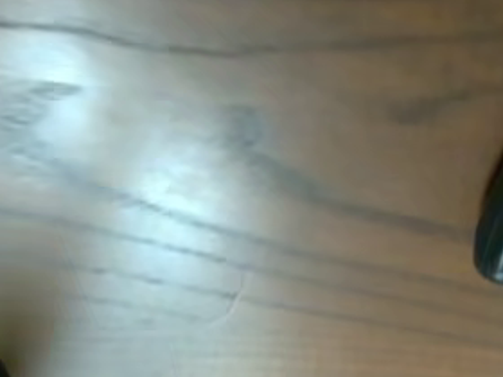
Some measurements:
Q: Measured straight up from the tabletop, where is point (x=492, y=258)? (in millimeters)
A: 18 mm.
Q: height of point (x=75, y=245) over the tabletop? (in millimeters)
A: 0 mm.
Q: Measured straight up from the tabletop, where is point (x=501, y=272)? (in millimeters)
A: 20 mm.
